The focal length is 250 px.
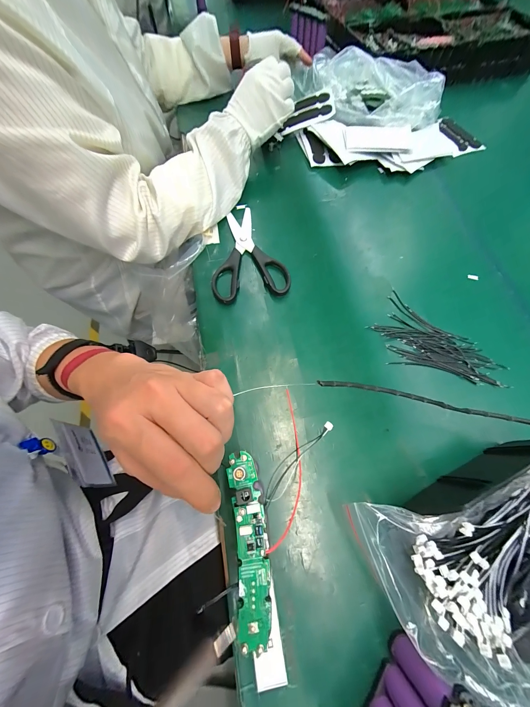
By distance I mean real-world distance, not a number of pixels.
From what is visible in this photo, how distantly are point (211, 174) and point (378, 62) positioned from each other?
0.408 metres

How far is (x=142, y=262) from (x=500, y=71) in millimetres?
925

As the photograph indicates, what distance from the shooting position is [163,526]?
348mm

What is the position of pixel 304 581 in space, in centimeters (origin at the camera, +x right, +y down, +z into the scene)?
(3.8, 21.8, 23.9)

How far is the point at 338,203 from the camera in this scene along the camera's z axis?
0.438 m

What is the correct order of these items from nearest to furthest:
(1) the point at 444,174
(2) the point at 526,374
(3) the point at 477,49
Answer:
(2) the point at 526,374
(1) the point at 444,174
(3) the point at 477,49

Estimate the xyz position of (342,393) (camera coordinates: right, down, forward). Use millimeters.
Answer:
(95, 48, 306)

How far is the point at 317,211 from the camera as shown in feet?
1.427

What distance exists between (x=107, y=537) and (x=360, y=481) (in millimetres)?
338

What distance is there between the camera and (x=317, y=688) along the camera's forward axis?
0.213 m

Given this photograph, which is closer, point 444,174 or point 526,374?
point 526,374

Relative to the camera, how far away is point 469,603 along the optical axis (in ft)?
0.603

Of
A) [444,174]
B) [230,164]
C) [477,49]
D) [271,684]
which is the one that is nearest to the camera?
[271,684]

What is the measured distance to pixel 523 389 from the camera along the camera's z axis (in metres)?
0.313

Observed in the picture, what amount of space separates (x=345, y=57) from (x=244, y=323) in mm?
537

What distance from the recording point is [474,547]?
20.5 centimetres

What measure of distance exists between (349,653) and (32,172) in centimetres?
56.7

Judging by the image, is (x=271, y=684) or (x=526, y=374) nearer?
(x=271, y=684)

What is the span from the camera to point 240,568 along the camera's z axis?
0.171 metres

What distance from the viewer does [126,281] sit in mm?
541

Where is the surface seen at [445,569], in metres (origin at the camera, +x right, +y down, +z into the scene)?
(0.139, 0.167, 0.193)

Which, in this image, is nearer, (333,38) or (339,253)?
(339,253)
